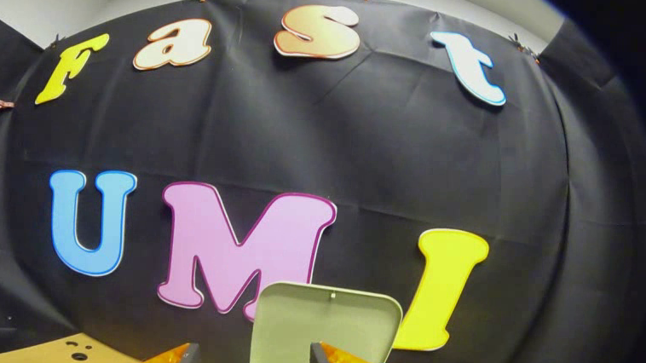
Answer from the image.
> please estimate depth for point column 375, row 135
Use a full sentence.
In this image, the depth of point column 375, row 135 is roughly 0.51 m.
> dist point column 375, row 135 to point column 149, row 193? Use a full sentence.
The distance separating point column 375, row 135 and point column 149, row 193 is roughly 0.47 m.
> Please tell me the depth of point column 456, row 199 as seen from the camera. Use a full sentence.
The depth of point column 456, row 199 is 0.49 m.
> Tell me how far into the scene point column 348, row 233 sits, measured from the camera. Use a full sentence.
The camera sees point column 348, row 233 at a depth of 0.48 m.
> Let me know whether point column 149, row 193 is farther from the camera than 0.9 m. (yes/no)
no
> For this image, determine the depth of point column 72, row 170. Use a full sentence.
The camera is separated from point column 72, row 170 by 0.47 m.
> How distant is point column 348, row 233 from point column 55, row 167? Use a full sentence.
From point column 55, row 167 to point column 348, row 233 it is 0.76 m.
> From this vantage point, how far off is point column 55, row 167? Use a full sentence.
The photo places point column 55, row 167 at a depth of 0.47 m.
